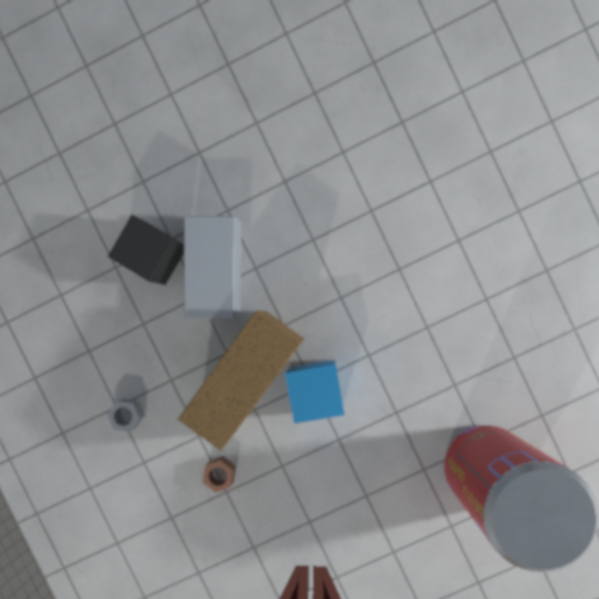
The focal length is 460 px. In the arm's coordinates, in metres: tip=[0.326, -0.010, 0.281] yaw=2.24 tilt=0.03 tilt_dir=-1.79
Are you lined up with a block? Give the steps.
Block: pixel (314, 392)
Spot straight below the gripper: (320, 407)
Offset right in the image ≈ -0.005 m
Offset up in the image ≈ 0.013 m
Image right, in the arm's axes = (cos(yaw), sin(yaw)) = (cos(2.24), sin(2.24)) = (-0.620, 0.784)
Image up, in the arm's axes = (-sin(yaw), cos(yaw)) = (-0.784, -0.620)
Move = offset right × image right + offset up × image up = -0.005 × (-0.620, 0.784) + 0.013 × (-0.784, -0.620) = (-0.007, -0.012) m
Goal = tip + move = (0.326, -0.010) + (-0.007, -0.012) = (0.319, -0.022) m
Distance to move = √((-0.007)² + (-0.012)²) = 0.014 m
Lined up (within 0.02 m)? 0.014 < 0.02, so yes
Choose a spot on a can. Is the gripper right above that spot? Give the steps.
Can: pixel (522, 498)
Spot straight below the gripper: (320, 407)
Offset right in the image ≈ 0.132 m
Offset up in the image ≈ -0.042 m
Image right, in the arm's axes = (cos(yaw), sin(yaw)) = (cos(2.24), sin(2.24)) = (-0.620, 0.784)
Image up, in the arm's axes = (-sin(yaw), cos(yaw)) = (-0.784, -0.620)
Move = offset right × image right + offset up × image up = 0.132 × (-0.620, 0.784) + (-0.042) × (-0.784, -0.620) = (-0.049, 0.130) m
Goal = tip + move = (0.326, -0.010) + (-0.049, 0.130) = (0.277, 0.120) m
Distance to move = √((-0.049)² + 0.130²) = 0.139 m
Lined up (within 0.02 m)? 0.139 ≥ 0.02, so no
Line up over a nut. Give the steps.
Nut: pixel (219, 483)
Spot straight below the gripper: (320, 407)
Offset right in the image ≈ -0.089 m
Offset up in the image ≈ -0.077 m
Image right, in the arm's axes = (cos(yaw), sin(yaw)) = (cos(2.24), sin(2.24)) = (-0.620, 0.784)
Image up, in the arm's axes = (-sin(yaw), cos(yaw)) = (-0.784, -0.620)
Move = offset right × image right + offset up × image up = -0.089 × (-0.620, 0.784) + (-0.077) × (-0.784, -0.620) = (0.116, -0.022) m
Goal = tip + move = (0.326, -0.010) + (0.116, -0.022) = (0.442, -0.032) m
Distance to move = √(0.116² + (-0.022)²) = 0.118 m
Lined up before the move (within 0.02 m)? 0.118 ≥ 0.02, so no
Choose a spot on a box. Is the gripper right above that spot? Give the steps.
Box: pixel (240, 379)
Spot straight below the gripper: (320, 407)
Offset right in the image ≈ -0.061 m
Offset up in the image ≈ 0.025 m
Image right, in the arm's axes = (cos(yaw), sin(yaw)) = (cos(2.24), sin(2.24)) = (-0.620, 0.784)
Image up, in the arm's axes = (-sin(yaw), cos(yaw)) = (-0.784, -0.620)
Move = offset right × image right + offset up × image up = -0.061 × (-0.620, 0.784) + 0.025 × (-0.784, -0.620) = (0.018, -0.063) m
Goal = tip + move = (0.326, -0.010) + (0.018, -0.063) = (0.344, -0.073) m
Distance to move = √(0.018² + (-0.063)²) = 0.066 m
Lined up (within 0.02 m)? 0.066 ≥ 0.02, so no
